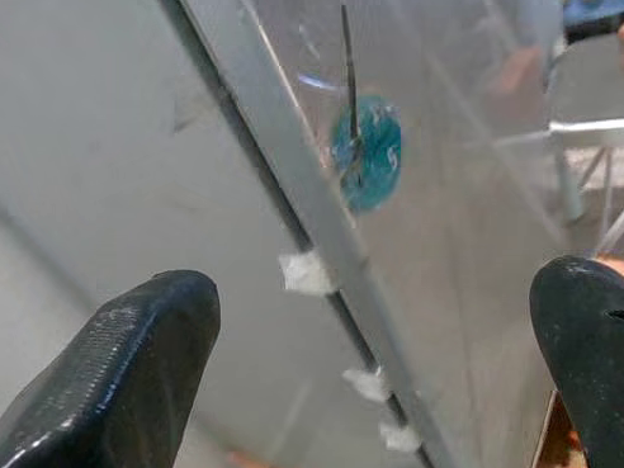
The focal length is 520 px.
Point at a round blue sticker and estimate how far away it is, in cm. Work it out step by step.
Location: (365, 155)
Opposite edges: (365, 95), (365, 211)
Size in pixels = 211 - 95 = 116 px
Real size ≈ 7.3 cm
Depth = focal length * real size / size in pixels = 520 * 7.3 / 116 = 32.7 cm
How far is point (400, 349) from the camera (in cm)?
38.6
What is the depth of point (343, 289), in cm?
35.1
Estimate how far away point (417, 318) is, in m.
0.399
